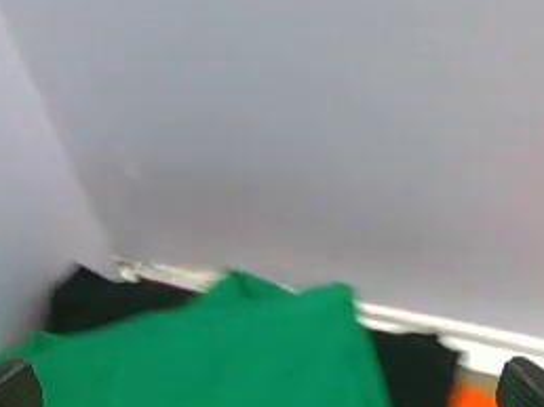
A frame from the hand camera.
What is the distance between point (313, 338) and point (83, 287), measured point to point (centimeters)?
13.2
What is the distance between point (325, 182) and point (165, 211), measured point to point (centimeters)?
12.7
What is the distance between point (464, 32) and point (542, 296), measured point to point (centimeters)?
21.3
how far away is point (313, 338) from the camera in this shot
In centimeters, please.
43.9
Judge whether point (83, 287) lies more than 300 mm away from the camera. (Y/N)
Y
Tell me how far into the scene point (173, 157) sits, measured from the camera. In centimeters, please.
47.9
